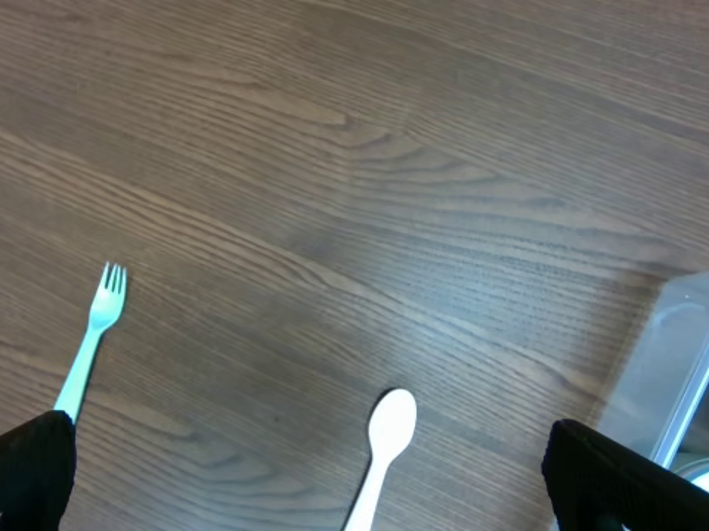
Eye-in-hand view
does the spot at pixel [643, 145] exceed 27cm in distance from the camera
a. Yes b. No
a
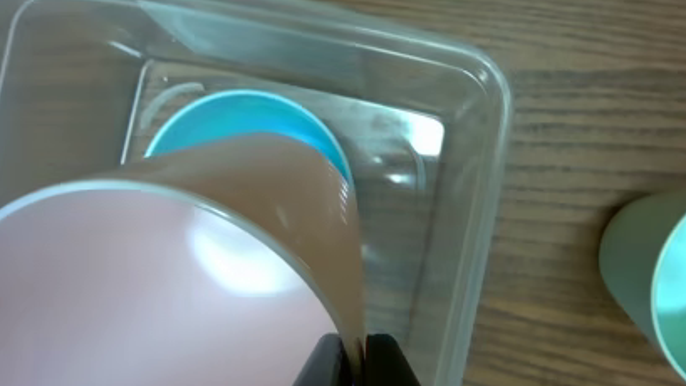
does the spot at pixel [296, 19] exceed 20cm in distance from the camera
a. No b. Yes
a
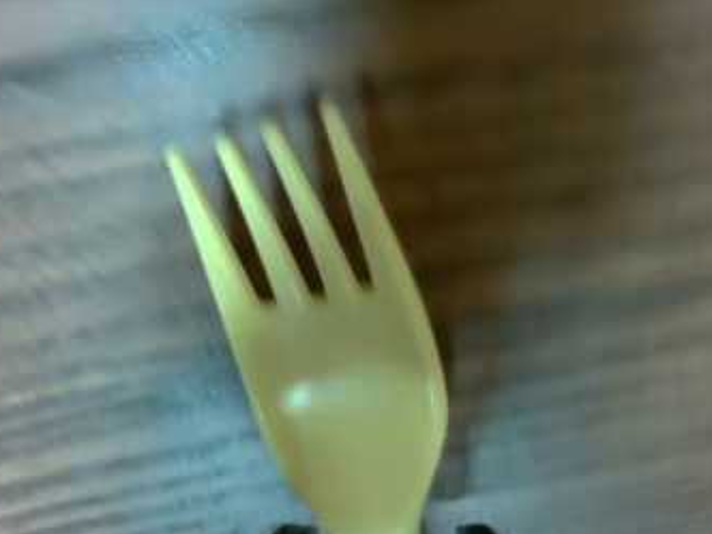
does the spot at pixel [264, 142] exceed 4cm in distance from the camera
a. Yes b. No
a
